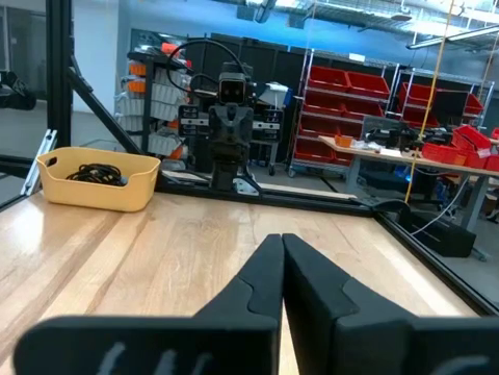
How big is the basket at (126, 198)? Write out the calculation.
Physical span ≈ 18.9 cm
Edge pixels: (40, 171), (153, 185)
Span in the image = √((153 - 40)² + (185 - 171)²) = 114 px
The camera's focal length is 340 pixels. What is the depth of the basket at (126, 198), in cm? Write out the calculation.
Distance from the camera = focal length × physical span / span in the image = 340 × 18.9 / 114 = 56.4 cm
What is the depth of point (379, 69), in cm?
419.7
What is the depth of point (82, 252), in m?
0.453
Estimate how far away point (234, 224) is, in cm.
61.6
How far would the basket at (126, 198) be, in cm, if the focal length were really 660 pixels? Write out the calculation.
Distance from the camera = focal length × physical span / span in the image = 660 × 18.9 / 114 = 109.4 cm
